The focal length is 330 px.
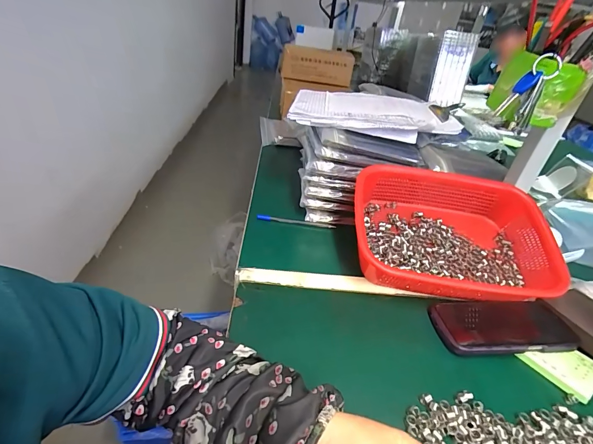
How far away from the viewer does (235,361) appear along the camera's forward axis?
0.292m

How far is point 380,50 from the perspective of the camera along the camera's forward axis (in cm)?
203.4

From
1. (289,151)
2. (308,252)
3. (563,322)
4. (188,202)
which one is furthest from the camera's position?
(188,202)

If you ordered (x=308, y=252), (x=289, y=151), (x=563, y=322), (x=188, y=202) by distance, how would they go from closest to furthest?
(x=563, y=322) → (x=308, y=252) → (x=289, y=151) → (x=188, y=202)

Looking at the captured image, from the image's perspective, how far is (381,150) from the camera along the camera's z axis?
0.582 m

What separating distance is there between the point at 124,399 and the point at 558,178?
3.663 feet

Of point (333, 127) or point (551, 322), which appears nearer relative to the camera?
point (551, 322)

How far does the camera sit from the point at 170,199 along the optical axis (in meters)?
2.098

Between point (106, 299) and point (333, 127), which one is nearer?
point (106, 299)

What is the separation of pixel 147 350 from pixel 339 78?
1.232 meters

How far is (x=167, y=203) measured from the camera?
2.060 meters

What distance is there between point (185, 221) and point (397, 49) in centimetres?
164.7

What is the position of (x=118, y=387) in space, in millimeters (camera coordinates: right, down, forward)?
(-145, 134, 271)

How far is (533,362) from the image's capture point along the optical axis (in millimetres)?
400

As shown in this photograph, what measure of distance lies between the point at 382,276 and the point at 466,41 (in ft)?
4.990

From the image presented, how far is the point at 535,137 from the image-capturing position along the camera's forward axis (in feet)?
1.715

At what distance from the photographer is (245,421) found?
258 mm

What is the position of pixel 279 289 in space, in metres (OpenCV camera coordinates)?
(-0.024, 0.092, 0.458)

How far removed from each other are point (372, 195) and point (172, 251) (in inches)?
55.41

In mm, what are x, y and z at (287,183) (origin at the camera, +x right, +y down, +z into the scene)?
(-20, -85, 735)

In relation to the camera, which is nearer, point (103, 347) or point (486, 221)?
point (103, 347)

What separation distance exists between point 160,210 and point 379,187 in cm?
172.7

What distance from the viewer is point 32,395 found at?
0.680ft
